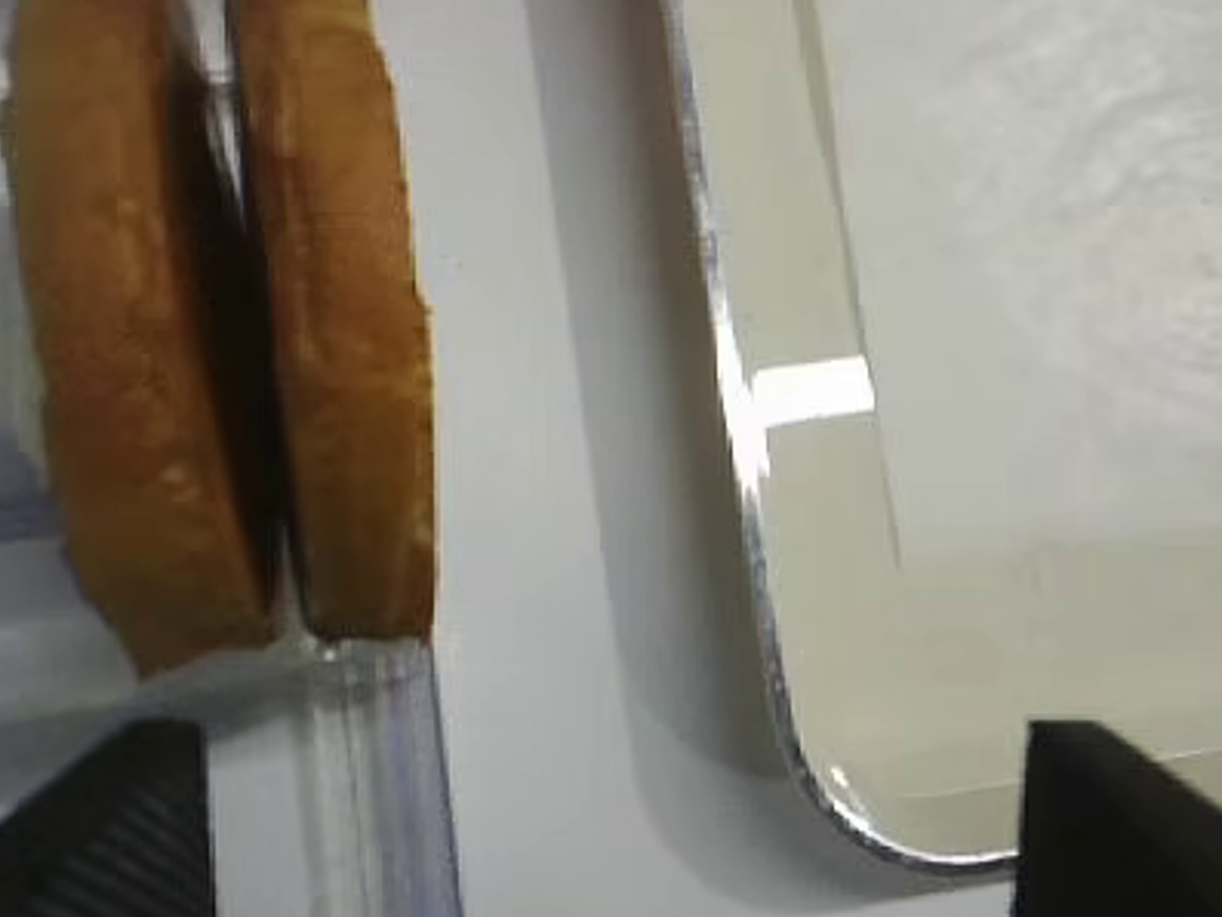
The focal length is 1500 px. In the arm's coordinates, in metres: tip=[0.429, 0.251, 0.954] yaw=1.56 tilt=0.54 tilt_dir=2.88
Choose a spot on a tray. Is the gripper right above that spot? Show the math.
Tray: pixel (780, 401)
Going straight down, the gripper lands at: (493, 761)
Offset right in the picture ≈ 0.052 m
Offset up in the picture ≈ 0.064 m
Picture right, in the arm's axes = (cos(yaw), sin(yaw)) = (cos(1.56), sin(1.56)) = (0.011, 1.000)
Picture up, in the arm's axes = (-sin(yaw), cos(yaw)) = (-1.000, 0.011)
Move = offset right * picture right + offset up * picture up = 0.052 * (0.011, 1.000) + 0.064 * (-1.000, 0.011) = (-0.063, 0.053) m
Goal = tip + move = (0.429, 0.251) + (-0.063, 0.053) = (0.366, 0.304) m
Length of the move = sqrt((-0.063)^2 + 0.053^2) = 0.082 m
Lined up (within 0.02 m)? 0.082 >= 0.02, so no
